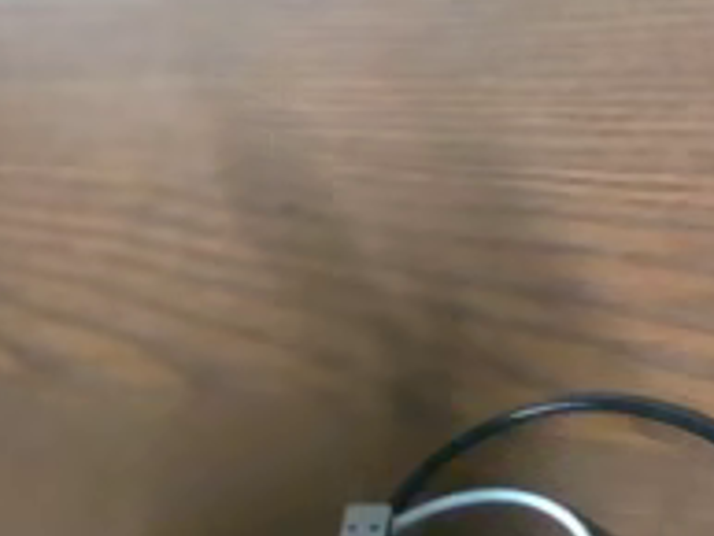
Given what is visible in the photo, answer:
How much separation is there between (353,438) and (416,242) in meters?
0.071

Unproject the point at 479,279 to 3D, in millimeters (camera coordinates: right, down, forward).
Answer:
(39, 3, 380)

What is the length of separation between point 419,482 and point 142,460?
11.5 cm

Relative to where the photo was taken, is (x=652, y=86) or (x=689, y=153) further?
(x=652, y=86)

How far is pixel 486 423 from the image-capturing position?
0.343 meters

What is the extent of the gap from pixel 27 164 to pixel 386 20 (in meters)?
0.179

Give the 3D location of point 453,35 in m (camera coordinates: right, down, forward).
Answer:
(0.037, -0.086, 0.458)

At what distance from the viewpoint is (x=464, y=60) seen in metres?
0.446

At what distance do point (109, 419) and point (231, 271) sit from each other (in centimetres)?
6.5

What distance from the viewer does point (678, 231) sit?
1.132ft

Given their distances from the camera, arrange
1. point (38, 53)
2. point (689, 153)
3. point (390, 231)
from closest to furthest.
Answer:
1. point (689, 153)
2. point (390, 231)
3. point (38, 53)

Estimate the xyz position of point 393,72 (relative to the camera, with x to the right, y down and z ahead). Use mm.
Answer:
(16, -73, 464)

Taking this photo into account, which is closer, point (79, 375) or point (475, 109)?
point (475, 109)

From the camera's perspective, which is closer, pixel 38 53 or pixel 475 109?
pixel 475 109

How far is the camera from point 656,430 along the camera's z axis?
0.312 meters

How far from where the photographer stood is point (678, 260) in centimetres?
33.9

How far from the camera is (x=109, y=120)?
21.82 inches

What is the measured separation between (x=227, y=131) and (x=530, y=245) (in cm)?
16.7

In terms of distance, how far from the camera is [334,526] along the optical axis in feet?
1.174

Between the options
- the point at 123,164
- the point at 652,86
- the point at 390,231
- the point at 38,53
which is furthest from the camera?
the point at 38,53

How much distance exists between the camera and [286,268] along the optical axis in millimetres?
435

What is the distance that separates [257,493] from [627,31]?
0.194 metres

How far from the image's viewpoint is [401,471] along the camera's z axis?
355 mm
